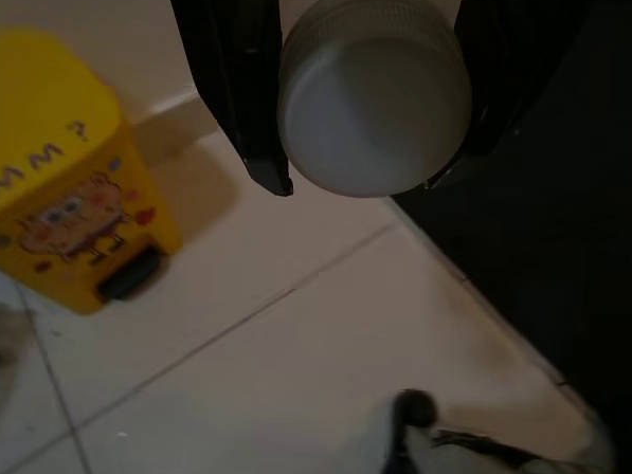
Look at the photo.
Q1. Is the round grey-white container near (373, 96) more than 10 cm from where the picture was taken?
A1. Nope.

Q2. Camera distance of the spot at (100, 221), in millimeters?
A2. 496 mm.

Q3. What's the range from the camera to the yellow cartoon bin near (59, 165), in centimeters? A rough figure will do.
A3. 41 cm.

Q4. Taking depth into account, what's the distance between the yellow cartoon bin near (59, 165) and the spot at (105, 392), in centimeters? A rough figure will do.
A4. 32 cm.

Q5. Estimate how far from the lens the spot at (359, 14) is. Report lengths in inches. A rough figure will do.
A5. 3 in.

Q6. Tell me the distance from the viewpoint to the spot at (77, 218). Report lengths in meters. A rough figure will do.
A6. 0.47 m.

